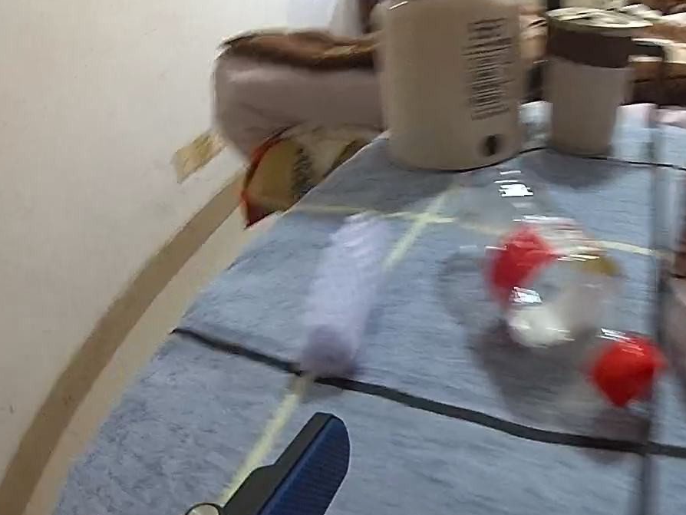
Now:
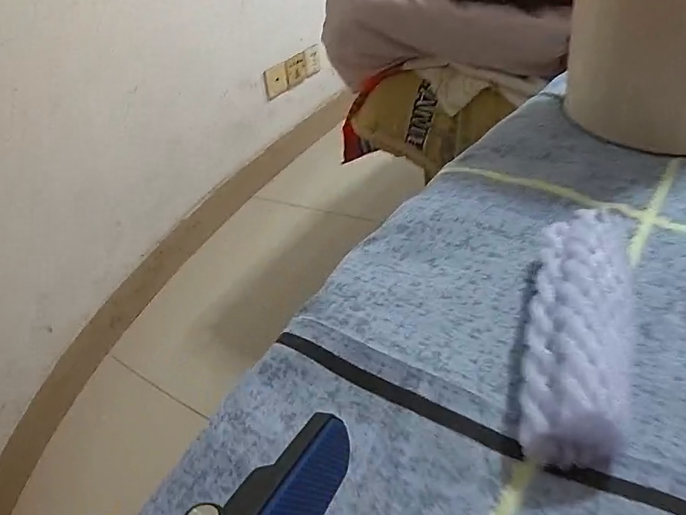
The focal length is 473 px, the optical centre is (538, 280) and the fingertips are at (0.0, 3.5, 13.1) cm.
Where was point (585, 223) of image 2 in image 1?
[349, 225]
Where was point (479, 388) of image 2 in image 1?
[281, 338]
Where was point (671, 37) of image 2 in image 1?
[445, 75]
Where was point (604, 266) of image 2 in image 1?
[355, 249]
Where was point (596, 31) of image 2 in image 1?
[394, 83]
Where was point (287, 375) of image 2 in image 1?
[172, 351]
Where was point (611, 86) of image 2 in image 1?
[411, 124]
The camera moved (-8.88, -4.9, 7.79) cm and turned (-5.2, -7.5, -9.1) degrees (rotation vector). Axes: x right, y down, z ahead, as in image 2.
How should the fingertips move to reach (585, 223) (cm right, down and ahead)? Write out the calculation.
Same point in image 1: (349, 225)
Lens distortion: too large to triangulate
Estimated depth ≈ 19.9 cm
Right of the camera = (x - centre x) · depth / focal length = (585 - 538) · 19.9 / 473 = 2.0 cm
Down from the camera = (y - centre y) · depth / focal length = (223 - 280) · 19.9 / 473 = -2.4 cm
Offset = (right, down, depth) - fingertips = (2.0, -2.4, 19.9) - (0.0, 3.5, 13.1) = (2.0, -5.9, 6.8) cm
Is that point where the fingertips would close? no
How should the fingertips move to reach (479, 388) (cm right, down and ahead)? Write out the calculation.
Same point in image 1: (281, 338)
Lens distortion: large, but it mostly cancels out here
Corrected for the turn = (281, 338) rotated by (5.2, 7.5, 9.1) degrees = (355, 259)
Shift in y = 259 - 388 = -129 px
Pixels from centre = 259 - 280 = -21 px
Depth = (focal length · move down - pixels from centre · move ahead) / shift = (473 · (-4.9) - (-21) · 7.79) / (-129) = (-2317.7 - (-163.59)) / (-129) = -2154.11 / (-129) = 16.7 cm
Right of the camera = (x - centre x) · depth / focal length = (479 - 538) · 16.7 / 473 = -2.1 cm
Down from the camera = (y - centre y) · depth / focal length = (388 - 280) · 16.7 / 473 = 3.8 cm
Offset = (right, down, depth) - fingertips = (-2.1, 3.8, 16.7) - (0.0, 3.5, 13.1) = (-2.1, 0.3, 3.6) cm
Is that point where the fingertips would close? no
